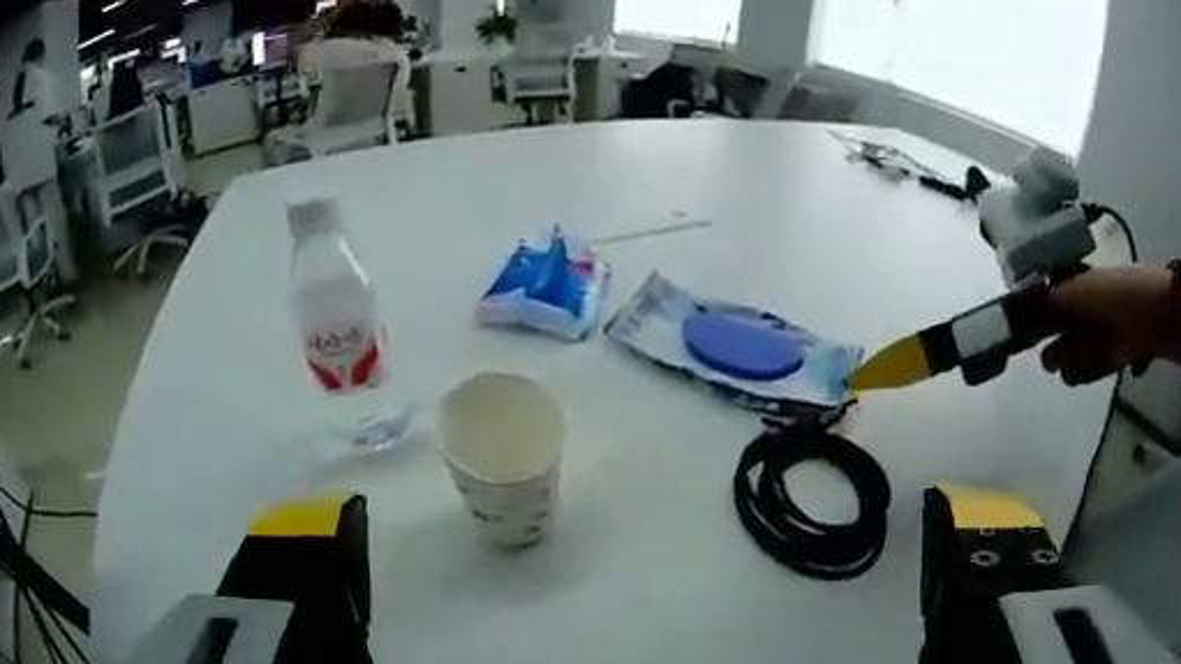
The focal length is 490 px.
If a plate must go to the left of both the bottle @ (333, 299) and the blue tissue pack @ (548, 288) in the image, which one must it go beside, the blue tissue pack or the bottle @ (333, 299)? the bottle
Compared with the blue tissue pack, does the bottle @ (333, 299) need the focus ring turned more toward infinity? no
Of the bottle @ (333, 299) or the blue tissue pack, which would a left-moving sweep hit last? the bottle
Suppose the picture is drawn on a screen starting at its bottom row. Which shows up first, the paper cup or the blue tissue pack? the paper cup
If detections are sorted by top-left-origin y in descending order, which comes first, the bottle @ (333, 299) or the paper cup? the paper cup
Which of the two gets the smaller horizontal pixel coordinate, the paper cup or the blue disc? the paper cup
